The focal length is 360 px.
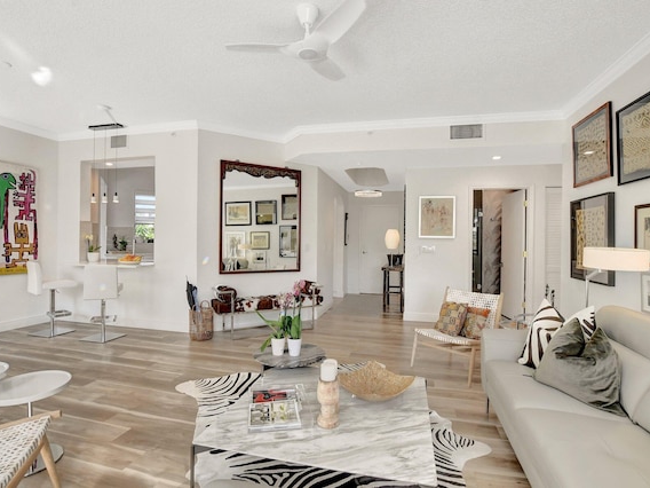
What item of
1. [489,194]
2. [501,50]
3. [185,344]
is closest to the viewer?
[501,50]

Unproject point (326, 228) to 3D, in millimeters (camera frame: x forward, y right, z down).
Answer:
(6309, 33, -270)

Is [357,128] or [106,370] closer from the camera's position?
[106,370]

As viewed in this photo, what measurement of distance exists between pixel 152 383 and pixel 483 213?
6.18 m

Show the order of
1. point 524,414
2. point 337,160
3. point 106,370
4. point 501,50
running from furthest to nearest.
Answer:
point 337,160
point 106,370
point 501,50
point 524,414

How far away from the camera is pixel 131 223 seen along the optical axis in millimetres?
7460

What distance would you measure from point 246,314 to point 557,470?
4.35 meters

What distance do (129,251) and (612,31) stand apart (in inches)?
309

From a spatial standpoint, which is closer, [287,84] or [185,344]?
[287,84]

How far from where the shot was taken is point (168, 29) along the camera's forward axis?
268cm

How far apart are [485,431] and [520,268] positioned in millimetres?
3799

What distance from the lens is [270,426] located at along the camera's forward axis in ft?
5.39

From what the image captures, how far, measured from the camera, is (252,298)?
16.4 ft

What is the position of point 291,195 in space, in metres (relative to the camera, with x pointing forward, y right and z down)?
(5.54, -0.51, -0.74)

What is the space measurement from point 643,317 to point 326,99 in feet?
10.7

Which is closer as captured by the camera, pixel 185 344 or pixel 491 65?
pixel 491 65

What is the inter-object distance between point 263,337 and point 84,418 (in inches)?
91.9

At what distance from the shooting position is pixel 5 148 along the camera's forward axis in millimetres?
4834

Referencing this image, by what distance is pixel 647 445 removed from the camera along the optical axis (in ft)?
4.81

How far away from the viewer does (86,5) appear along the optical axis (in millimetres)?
2420

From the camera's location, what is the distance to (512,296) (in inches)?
227

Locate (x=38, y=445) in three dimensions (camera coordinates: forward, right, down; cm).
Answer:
(164, -128, 90)

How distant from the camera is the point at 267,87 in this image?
3662 mm
